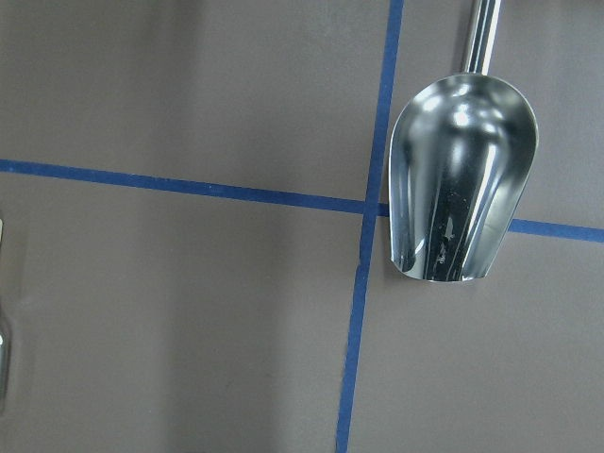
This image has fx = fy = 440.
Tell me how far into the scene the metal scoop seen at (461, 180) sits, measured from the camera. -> About 0.301 metres
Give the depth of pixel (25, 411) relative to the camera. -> About 0.345 metres
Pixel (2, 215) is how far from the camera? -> About 0.347 metres
